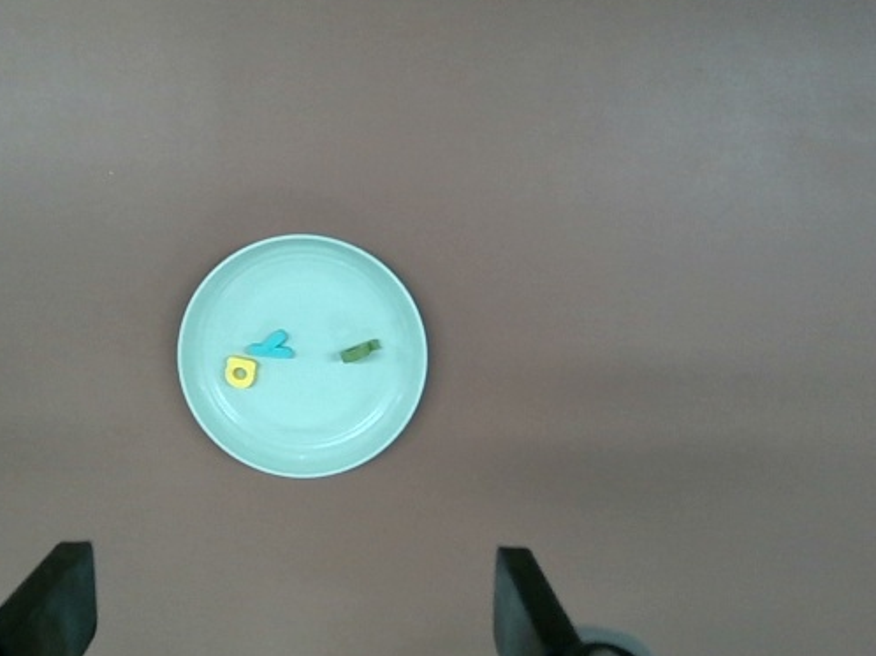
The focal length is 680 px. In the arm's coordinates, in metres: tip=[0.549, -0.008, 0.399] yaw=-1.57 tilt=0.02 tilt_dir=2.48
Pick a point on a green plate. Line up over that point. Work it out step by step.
Green plate: pixel (303, 419)
Going straight down, the gripper lands at: (334, 322)
Gap right in the picture ≈ -0.027 m
Gap up in the picture ≈ -0.082 m
Picture right, in the arm's axes = (cos(yaw), sin(yaw)) = (cos(-1.57), sin(-1.57)) = (0.001, -1.000)
Picture up, in the arm's axes = (-sin(yaw), cos(yaw)) = (1.000, 0.001)
Move = gap right × picture right + gap up × picture up = -0.027 × (0.001, -1.000) + (-0.082) × (1.000, 0.001) = (-0.082, 0.027) m
New position = tip + move = (0.549, -0.008) + (-0.082, 0.027) = (0.467, 0.019) m
Length of the move = √((-0.082)² + 0.027²) = 0.086 m
Already lined up (within 0.02 m)? 0.086 ≥ 0.02, so no
